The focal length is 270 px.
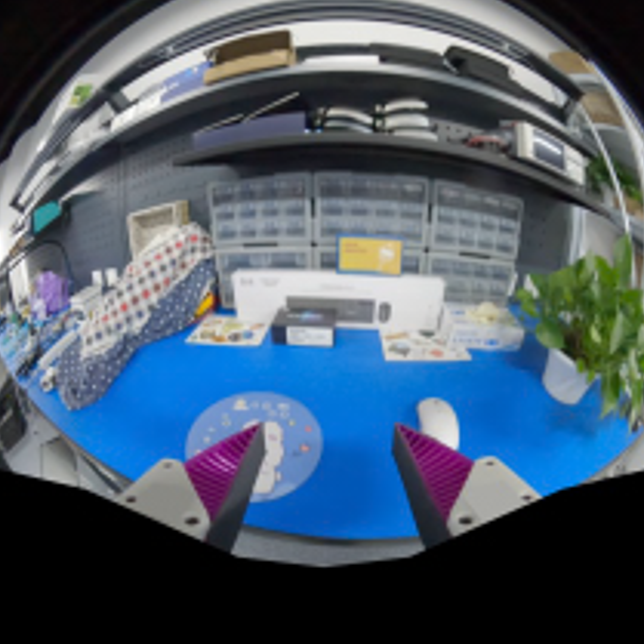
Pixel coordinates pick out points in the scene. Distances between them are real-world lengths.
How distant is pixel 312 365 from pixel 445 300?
16.17 inches

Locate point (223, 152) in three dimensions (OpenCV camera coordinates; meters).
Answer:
(-0.206, -0.353, 0.453)

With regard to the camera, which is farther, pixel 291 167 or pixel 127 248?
pixel 127 248

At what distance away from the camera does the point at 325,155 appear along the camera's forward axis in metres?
0.684

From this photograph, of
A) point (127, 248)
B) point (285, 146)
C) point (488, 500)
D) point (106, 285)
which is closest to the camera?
point (488, 500)

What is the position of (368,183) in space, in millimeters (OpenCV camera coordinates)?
(108, -326, 569)

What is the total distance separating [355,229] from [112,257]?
43.55 inches

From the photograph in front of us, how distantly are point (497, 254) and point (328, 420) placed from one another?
60.9 centimetres

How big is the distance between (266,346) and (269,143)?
44.4 cm

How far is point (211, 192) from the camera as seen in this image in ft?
2.051

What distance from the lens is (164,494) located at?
7.0cm

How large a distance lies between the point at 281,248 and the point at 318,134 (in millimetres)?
323

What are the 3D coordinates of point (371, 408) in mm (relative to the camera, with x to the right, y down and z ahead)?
(84, 147, 439)

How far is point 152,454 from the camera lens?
327mm

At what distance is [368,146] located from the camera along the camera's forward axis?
47.8 centimetres

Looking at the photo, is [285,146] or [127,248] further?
[127,248]

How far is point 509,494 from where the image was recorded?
0.200ft

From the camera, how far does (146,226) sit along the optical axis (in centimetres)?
82.7

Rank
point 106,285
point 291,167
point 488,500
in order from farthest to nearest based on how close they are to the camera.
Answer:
1. point 106,285
2. point 291,167
3. point 488,500

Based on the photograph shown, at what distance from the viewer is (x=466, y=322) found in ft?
1.857

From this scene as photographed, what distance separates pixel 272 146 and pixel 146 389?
1.847 feet

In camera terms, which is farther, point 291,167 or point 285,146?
point 291,167

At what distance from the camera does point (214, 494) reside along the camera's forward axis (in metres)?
0.081
